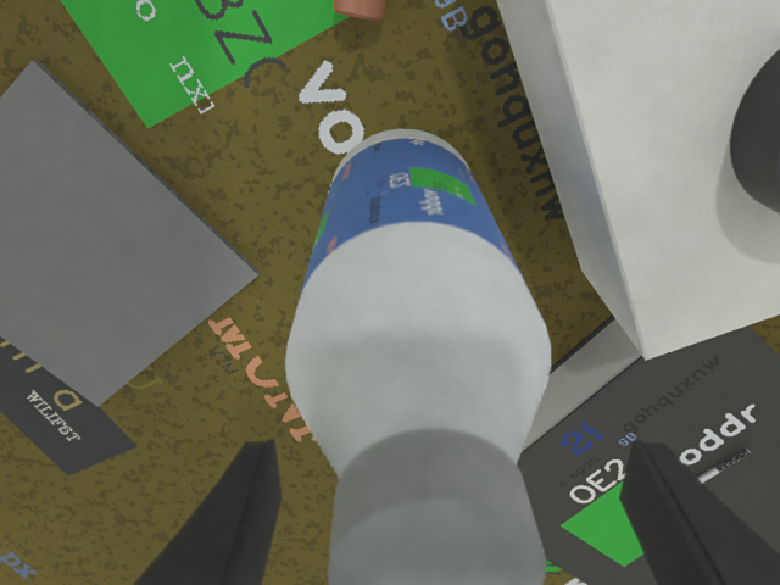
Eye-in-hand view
[request] In the wrist view, how should the gripper be shifted to sit in line with the box at pixel (655, 155)?
[reply] Right 5.4 centimetres; up 4.4 centimetres
[request] The book: left or right of the hand?
[reply] Right
[request] How far do the arm's fingertips sit from the bolt?
[reply] Roughly 18.3 centimetres
[request] how far to the bottle from gripper tips in each direction
[reply] Left 0.7 centimetres; up 2.4 centimetres; back 0.4 centimetres
[request] Relative to my gripper, is the tile at pixel (96, 245) on the left or the right?
[reply] Left
[request] I need to know which of the spot at pixel (599, 346) and the spot at pixel (34, 110) is closer to the gripper fingertips.
[reply] The spot at pixel (599, 346)
[request] What's the move from fingertips to the spot at pixel (645, 148), per gripper axis?
[reply] Right 5.2 centimetres; up 4.6 centimetres; forward 6.3 centimetres
[request] Along the approach axis only, how far from the fingertips to the tile at pixel (96, 245)?
[reply] Roughly 12.2 centimetres
